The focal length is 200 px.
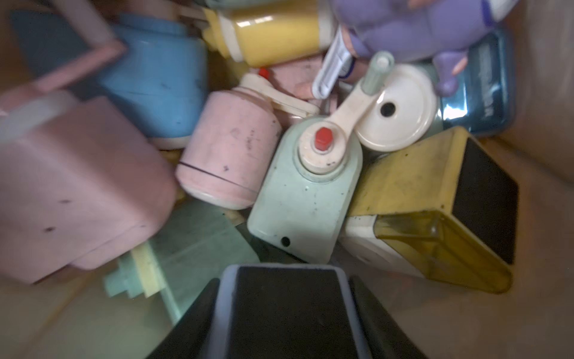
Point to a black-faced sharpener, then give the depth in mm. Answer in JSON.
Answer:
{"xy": [485, 200], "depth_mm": 89}

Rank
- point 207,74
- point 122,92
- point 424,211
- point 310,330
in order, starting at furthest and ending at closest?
1. point 207,74
2. point 122,92
3. point 424,211
4. point 310,330

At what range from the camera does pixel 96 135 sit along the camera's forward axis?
9.2 cm

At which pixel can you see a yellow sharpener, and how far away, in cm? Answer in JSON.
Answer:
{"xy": [435, 198], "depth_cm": 8.4}

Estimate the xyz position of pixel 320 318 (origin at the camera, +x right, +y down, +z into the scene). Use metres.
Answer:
(0.012, 0.043, 0.065)

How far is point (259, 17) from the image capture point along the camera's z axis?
0.114 m

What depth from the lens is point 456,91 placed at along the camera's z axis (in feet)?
0.368

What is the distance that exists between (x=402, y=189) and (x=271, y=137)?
0.078 m

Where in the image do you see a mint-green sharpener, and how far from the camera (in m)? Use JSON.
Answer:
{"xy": [306, 198], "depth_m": 0.121}

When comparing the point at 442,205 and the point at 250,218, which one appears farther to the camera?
the point at 250,218

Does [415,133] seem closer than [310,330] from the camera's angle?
No

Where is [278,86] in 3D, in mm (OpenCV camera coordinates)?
(-3, -60, 143)

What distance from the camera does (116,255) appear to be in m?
0.099

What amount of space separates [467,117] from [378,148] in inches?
1.90

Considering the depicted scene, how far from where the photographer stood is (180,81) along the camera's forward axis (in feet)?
0.393

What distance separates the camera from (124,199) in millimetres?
91

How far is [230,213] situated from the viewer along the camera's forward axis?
14.1 cm

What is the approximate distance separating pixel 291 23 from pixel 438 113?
9.9 cm

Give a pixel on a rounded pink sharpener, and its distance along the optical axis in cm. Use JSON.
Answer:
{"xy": [229, 156], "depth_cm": 11.5}

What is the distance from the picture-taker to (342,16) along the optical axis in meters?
0.099
